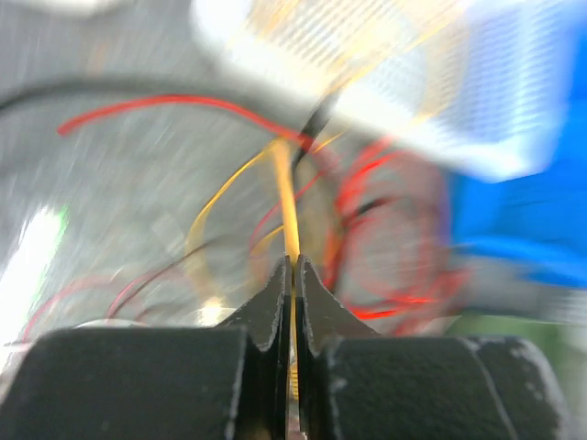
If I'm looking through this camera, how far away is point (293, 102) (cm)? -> Close to 40.3 centimetres.
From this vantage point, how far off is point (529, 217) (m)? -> The camera is 0.561 metres from point (529, 217).
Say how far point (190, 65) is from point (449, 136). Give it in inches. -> Best guess: 12.2 inches.
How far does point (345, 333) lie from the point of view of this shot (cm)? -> It's about 7.8 centimetres away.
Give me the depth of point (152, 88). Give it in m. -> The camera is 0.338 metres from point (152, 88).
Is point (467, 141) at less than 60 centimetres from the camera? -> yes
